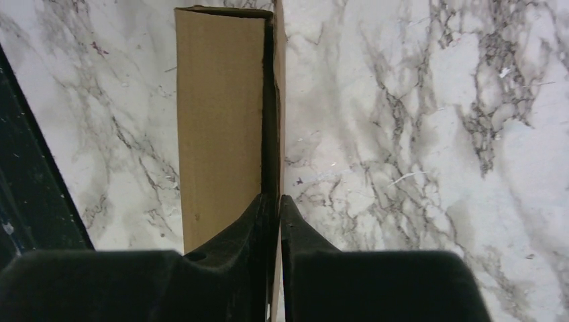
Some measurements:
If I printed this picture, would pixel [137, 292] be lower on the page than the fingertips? Yes
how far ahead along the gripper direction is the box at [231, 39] 2.3in
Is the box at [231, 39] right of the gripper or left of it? Left
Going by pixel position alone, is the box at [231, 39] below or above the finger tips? Above
